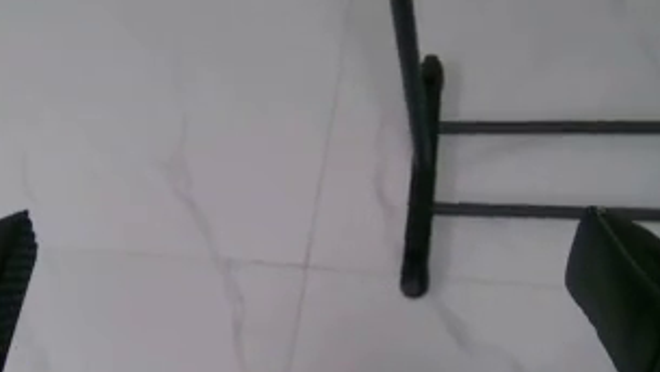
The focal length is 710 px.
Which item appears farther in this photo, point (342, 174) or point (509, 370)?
point (342, 174)

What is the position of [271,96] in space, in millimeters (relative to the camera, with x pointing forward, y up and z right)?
(1247, 154, -105)

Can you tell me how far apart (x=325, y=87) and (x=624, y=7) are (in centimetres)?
49.3

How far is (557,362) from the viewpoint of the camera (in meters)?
0.963

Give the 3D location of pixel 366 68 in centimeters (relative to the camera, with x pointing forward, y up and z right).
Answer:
(124.3, 19.8, 5.9)

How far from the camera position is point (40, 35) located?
1.412 m

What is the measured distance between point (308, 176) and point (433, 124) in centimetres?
21.3

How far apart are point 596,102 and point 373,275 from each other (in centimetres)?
43.6

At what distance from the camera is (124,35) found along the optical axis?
137.1 centimetres

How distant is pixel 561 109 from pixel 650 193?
0.185 meters

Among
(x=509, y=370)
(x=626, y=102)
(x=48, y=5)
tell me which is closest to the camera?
(x=509, y=370)

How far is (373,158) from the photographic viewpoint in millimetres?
1157

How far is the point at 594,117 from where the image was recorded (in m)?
1.132

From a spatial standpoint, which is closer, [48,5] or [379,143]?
[379,143]

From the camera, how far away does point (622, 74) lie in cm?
116.0

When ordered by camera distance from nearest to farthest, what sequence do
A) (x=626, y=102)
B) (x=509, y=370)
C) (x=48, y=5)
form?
(x=509, y=370), (x=626, y=102), (x=48, y=5)

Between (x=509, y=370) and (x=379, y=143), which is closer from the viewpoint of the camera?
(x=509, y=370)

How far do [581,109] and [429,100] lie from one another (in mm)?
227

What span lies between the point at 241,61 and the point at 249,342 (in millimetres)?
530

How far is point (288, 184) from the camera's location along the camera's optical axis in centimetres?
115.7

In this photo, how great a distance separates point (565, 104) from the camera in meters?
1.150

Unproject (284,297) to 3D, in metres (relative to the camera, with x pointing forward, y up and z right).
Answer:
(1.063, -0.171, -0.071)

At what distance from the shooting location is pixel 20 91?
1.347m
